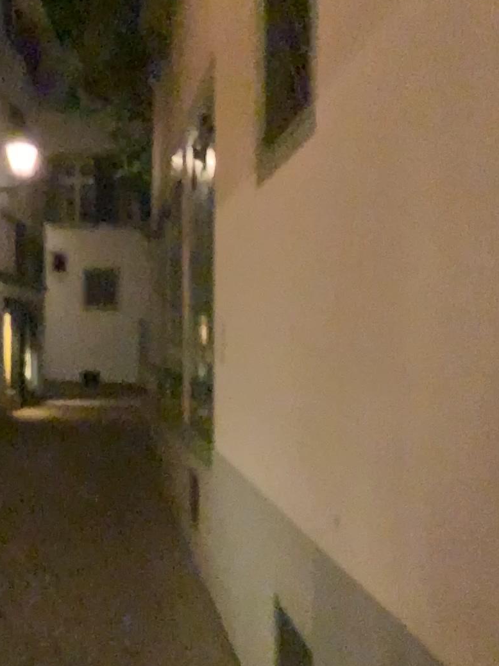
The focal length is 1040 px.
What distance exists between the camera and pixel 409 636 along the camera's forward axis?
2088 mm

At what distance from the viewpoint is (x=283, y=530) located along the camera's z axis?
3472 millimetres

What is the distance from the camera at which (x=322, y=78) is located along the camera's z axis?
294 centimetres

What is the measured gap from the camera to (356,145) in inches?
102

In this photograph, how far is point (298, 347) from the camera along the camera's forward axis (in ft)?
10.7

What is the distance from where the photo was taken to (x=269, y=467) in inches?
149

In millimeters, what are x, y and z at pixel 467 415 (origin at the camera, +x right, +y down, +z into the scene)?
(374, 142, 1804)

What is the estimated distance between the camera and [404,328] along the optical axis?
2189 millimetres

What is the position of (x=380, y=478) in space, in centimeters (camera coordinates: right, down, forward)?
(29, 33, 234)

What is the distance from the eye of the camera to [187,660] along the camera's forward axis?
4710 millimetres

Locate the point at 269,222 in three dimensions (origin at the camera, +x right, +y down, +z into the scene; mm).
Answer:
(77, -423, 4048)

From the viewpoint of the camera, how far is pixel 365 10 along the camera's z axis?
2.50 metres
